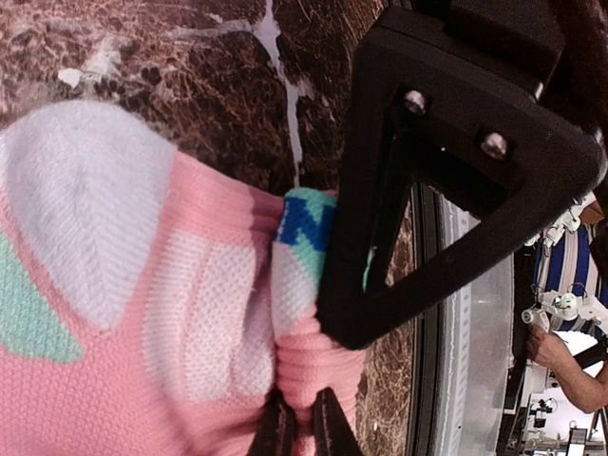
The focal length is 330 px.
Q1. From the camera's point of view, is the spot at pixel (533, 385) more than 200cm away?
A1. no

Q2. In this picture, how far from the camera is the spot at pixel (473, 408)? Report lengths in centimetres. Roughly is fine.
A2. Around 29cm.

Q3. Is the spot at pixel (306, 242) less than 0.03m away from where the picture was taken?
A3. no

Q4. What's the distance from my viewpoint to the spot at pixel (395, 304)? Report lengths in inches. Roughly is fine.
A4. Somewhere near 3in.

